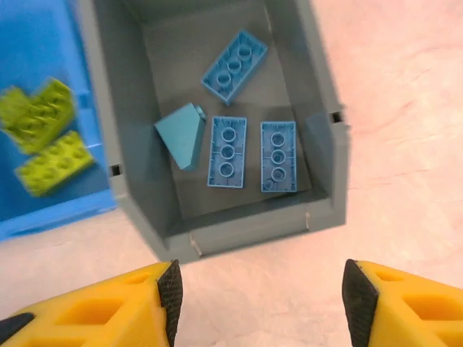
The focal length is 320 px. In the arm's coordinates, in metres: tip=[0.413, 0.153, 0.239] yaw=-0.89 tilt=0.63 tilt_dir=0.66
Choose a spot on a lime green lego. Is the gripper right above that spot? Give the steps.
Lime green lego: pixel (67, 156)
Going straight down, the gripper lands at: (259, 236)
Offset right in the image ≈ -0.175 m
Offset up in the image ≈ 0.071 m
Image right, in the arm's axes = (cos(yaw), sin(yaw)) = (cos(-0.89), sin(-0.89)) = (0.629, -0.777)
Image up, in the arm's axes = (-sin(yaw), cos(yaw)) = (0.777, 0.629)
Move = offset right × image right + offset up × image up = -0.175 × (0.629, -0.777) + 0.071 × (0.777, 0.629) = (-0.055, 0.181) m
Target = tip + move = (0.413, 0.153) + (-0.055, 0.181) = (0.358, 0.334) m
Length of the move = √((-0.055)² + 0.181²) = 0.189 m
Lined up (within 0.02 m)? 0.189 ≥ 0.02, so no
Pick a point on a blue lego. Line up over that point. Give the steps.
Blue lego: pixel (277, 133)
Going straight down, the gripper lands at: (259, 236)
Offset right in the image ≈ 0.018 m
Offset up in the image ≈ 0.088 m
Image right, in the arm's axes = (cos(yaw), sin(yaw)) = (cos(-0.89), sin(-0.89)) = (0.629, -0.777)
Image up, in the arm's axes = (-sin(yaw), cos(yaw)) = (0.777, 0.629)
Move = offset right × image right + offset up × image up = 0.018 × (0.629, -0.777) + 0.088 × (0.777, 0.629) = (0.080, 0.041) m
Target = tip + move = (0.413, 0.153) + (0.080, 0.041) = (0.493, 0.194) m
Length of the move = √(0.080² + 0.041²) = 0.090 m
Lined up before the move (within 0.02 m)? 0.090 ≥ 0.02, so no
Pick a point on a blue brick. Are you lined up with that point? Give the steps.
Blue brick: pixel (229, 129)
Going straight down, the gripper lands at: (259, 236)
Offset right in the image ≈ -0.026 m
Offset up in the image ≈ 0.093 m
Image right, in the arm's axes = (cos(yaw), sin(yaw)) = (cos(-0.89), sin(-0.89)) = (0.629, -0.777)
Image up, in the arm's axes = (-sin(yaw), cos(yaw)) = (0.777, 0.629)
Move = offset right × image right + offset up × image up = -0.026 × (0.629, -0.777) + 0.093 × (0.777, 0.629) = (0.056, 0.079) m
Target = tip + move = (0.413, 0.153) + (0.056, 0.079) = (0.469, 0.232) m
Length of the move = √(0.056² + 0.079²) = 0.097 m
Lined up (within 0.02 m)? 0.097 ≥ 0.02, so no
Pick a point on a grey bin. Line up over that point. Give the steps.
Grey bin: pixel (158, 21)
Going straight down, the gripper lands at: (259, 236)
Offset right in the image ≈ -0.101 m
Offset up in the image ≈ 0.213 m
Image right, in the arm's axes = (cos(yaw), sin(yaw)) = (cos(-0.89), sin(-0.89)) = (0.629, -0.777)
Image up, in the arm's axes = (-sin(yaw), cos(yaw)) = (0.777, 0.629)
Move = offset right × image right + offset up × image up = -0.101 × (0.629, -0.777) + 0.213 × (0.777, 0.629) = (0.102, 0.212) m
Target = tip + move = (0.413, 0.153) + (0.102, 0.212) = (0.515, 0.365) m
Length of the move = √(0.102² + 0.212²) = 0.235 m
Lined up before the move (within 0.02 m)? 0.235 ≥ 0.02, so no
